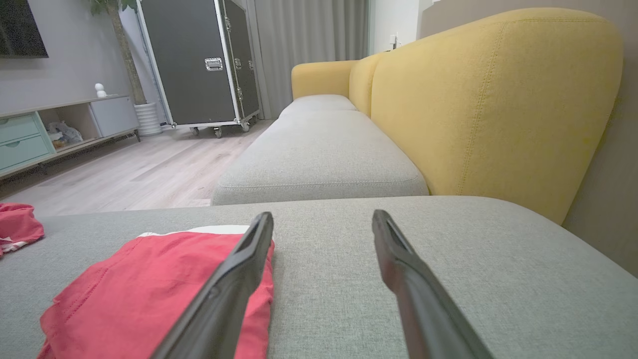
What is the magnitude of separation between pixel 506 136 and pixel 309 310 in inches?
20.24

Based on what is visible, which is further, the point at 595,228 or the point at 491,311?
the point at 595,228

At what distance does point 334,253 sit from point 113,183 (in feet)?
6.23

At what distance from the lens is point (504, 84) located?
44.3cm

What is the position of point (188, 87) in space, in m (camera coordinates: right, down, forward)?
(-1.261, -1.089, 2.334)

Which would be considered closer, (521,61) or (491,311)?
(491,311)

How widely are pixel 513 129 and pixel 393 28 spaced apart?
1983mm

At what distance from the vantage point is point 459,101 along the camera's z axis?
51.4 cm

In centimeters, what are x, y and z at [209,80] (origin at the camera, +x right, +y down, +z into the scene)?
(-104.6, -113.5, 230.8)

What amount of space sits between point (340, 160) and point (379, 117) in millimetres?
713

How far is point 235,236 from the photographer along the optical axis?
10.18 inches

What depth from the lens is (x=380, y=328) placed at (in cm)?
20.1

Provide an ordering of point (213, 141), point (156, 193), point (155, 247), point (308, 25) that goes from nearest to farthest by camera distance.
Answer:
1. point (155, 247)
2. point (156, 193)
3. point (213, 141)
4. point (308, 25)

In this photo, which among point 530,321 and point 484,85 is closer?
point 530,321

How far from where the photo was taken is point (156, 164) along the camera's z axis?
188.6cm

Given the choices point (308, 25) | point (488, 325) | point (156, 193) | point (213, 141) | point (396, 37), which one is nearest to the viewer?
point (488, 325)

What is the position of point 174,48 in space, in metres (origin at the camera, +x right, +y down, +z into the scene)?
(-1.319, -1.378, 2.183)

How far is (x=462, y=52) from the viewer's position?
510 mm

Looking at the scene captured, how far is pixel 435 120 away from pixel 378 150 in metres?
0.18

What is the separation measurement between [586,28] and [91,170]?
2689 millimetres

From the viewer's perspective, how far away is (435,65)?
2.034ft

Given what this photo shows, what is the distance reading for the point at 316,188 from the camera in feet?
1.97

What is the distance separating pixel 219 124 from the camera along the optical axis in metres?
2.50
